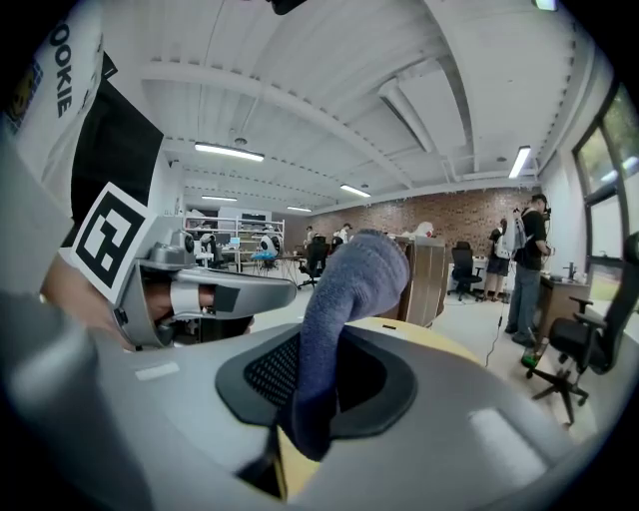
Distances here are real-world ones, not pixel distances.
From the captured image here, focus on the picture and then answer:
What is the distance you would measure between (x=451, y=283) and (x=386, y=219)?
8.587ft

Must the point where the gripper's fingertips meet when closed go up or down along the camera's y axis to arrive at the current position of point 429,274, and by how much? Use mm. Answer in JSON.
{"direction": "down", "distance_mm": 184}

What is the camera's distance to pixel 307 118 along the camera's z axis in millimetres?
1662

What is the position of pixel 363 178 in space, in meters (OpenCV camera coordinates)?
(1.187, -1.959, 3.830)

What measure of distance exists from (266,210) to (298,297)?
12.823ft

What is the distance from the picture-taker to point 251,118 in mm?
1727

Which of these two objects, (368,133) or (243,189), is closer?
(368,133)

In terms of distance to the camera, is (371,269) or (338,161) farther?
(338,161)

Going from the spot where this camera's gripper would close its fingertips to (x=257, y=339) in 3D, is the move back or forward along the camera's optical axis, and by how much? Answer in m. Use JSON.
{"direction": "back", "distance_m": 0.035}

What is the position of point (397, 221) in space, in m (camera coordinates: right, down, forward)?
(2.282, -0.829, 4.123)

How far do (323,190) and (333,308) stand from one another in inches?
204.16

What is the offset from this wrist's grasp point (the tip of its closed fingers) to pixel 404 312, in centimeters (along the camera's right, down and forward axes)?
(66.8, 45.1, 93.1)

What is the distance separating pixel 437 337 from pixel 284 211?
5.724m

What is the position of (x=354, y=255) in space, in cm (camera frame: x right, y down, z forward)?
(2.2, 0.5, 9.7)

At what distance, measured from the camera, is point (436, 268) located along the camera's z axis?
1.260 metres

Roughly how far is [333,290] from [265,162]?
3880 millimetres

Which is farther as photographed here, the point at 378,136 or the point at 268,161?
the point at 268,161

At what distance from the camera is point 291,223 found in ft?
18.915

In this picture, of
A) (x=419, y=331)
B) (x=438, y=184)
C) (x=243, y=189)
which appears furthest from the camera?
(x=243, y=189)

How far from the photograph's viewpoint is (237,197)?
485.2 centimetres

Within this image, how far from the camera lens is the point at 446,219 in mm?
3071

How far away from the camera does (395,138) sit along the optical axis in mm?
2117

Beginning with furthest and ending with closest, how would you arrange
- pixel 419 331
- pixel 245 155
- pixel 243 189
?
pixel 243 189, pixel 245 155, pixel 419 331

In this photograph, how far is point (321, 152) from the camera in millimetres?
2760

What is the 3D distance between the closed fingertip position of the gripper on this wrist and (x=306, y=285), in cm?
334.0

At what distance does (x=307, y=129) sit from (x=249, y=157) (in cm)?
106.5

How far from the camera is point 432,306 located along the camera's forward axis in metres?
1.283
